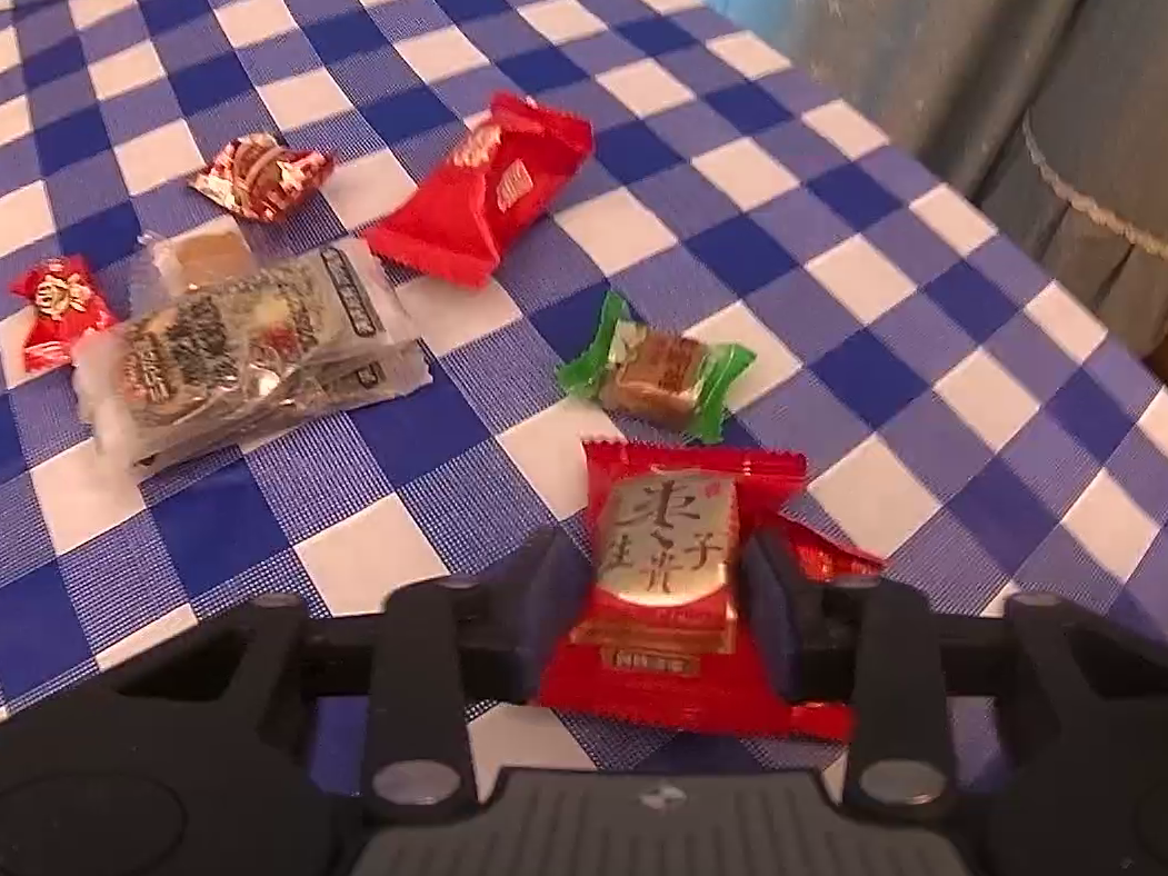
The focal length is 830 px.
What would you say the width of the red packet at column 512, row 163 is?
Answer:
3.0 centimetres.
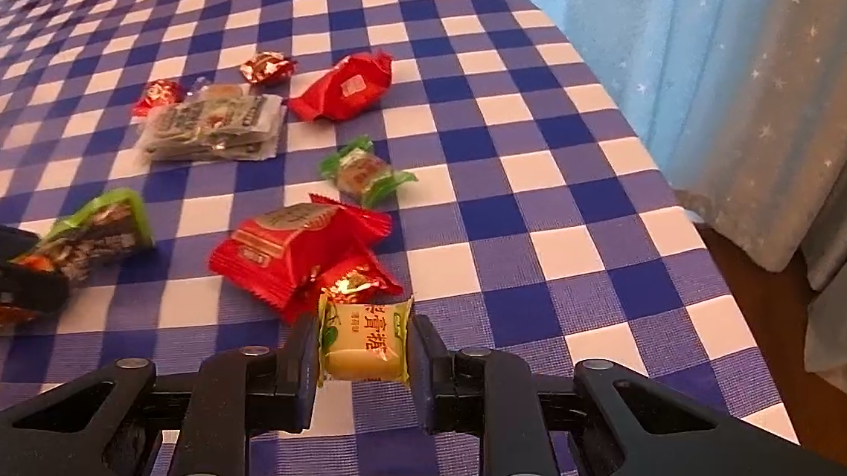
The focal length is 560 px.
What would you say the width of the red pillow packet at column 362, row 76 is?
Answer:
2.9 centimetres.
